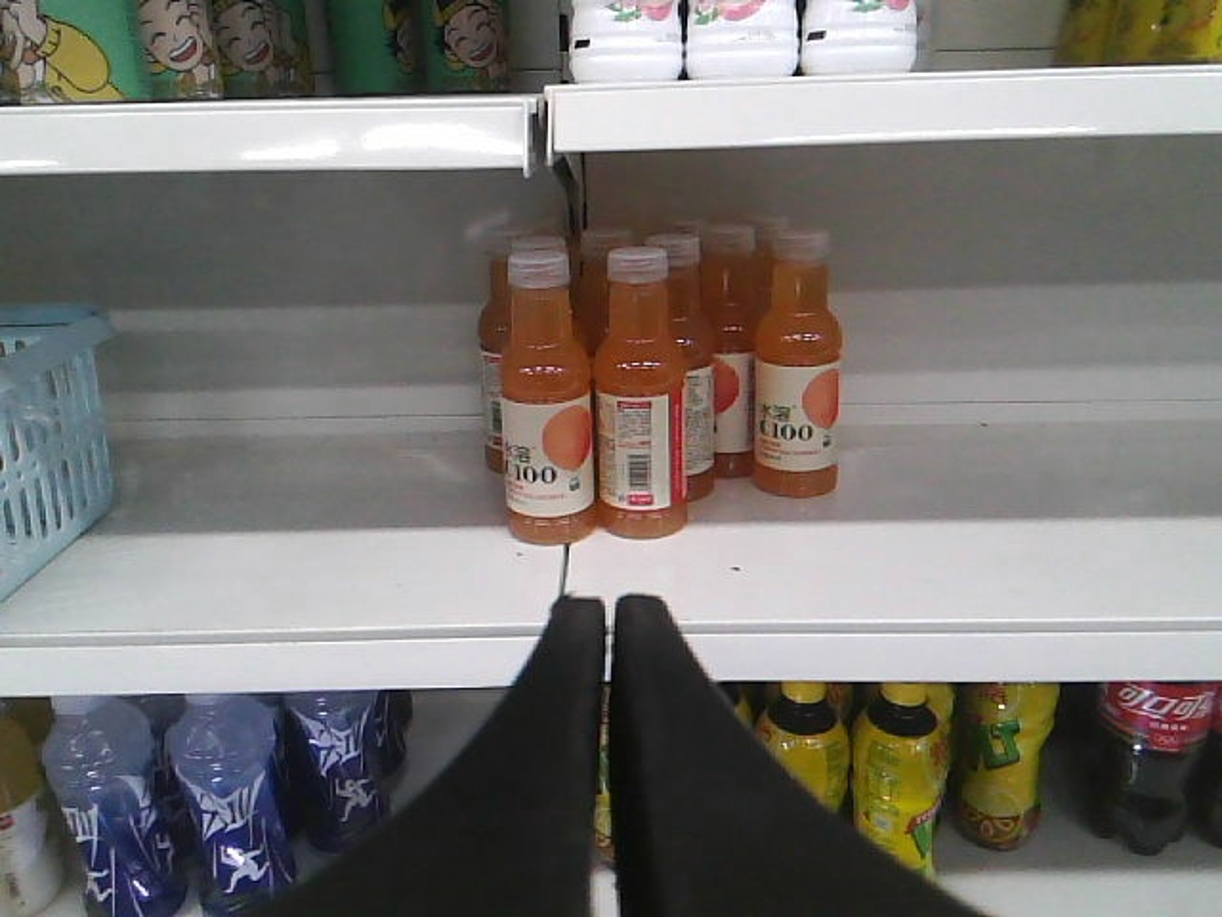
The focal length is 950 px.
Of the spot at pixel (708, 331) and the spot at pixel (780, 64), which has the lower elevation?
The spot at pixel (708, 331)
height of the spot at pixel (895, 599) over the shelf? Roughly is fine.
Roughly 0.00 m
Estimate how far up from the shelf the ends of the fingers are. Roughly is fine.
Roughly 0.24 m
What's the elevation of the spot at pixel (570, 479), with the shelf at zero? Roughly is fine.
Roughly 0.05 m
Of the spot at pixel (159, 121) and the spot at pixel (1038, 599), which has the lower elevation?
The spot at pixel (1038, 599)
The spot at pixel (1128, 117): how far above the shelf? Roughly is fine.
Roughly 0.28 m
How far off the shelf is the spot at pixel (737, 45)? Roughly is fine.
Roughly 0.32 m
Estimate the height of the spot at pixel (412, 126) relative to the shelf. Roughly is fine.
Roughly 0.28 m
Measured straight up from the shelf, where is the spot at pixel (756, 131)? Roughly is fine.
Roughly 0.28 m
